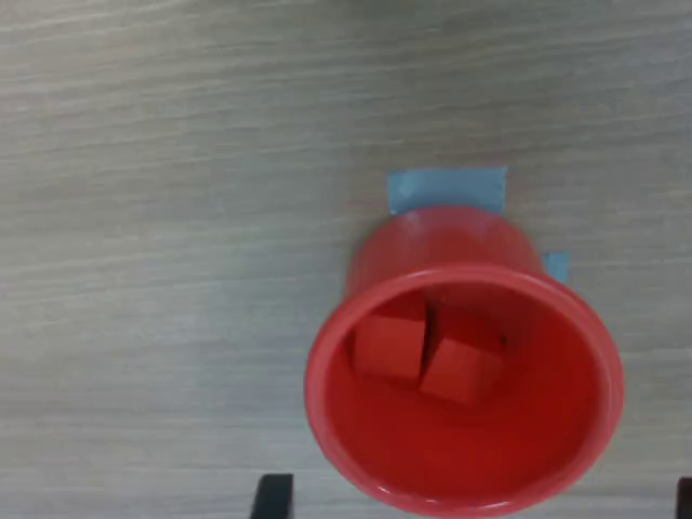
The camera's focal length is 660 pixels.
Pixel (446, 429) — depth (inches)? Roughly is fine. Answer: From the lens, pixel (446, 429) is about 10 in away.
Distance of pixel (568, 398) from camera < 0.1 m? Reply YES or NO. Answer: NO
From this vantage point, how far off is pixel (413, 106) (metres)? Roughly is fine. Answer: Measured from the camera, pixel (413, 106) is 0.24 m away.
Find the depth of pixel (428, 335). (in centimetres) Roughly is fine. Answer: From where the picture was taken, pixel (428, 335) is about 26 cm away.
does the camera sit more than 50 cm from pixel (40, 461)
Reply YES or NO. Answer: NO
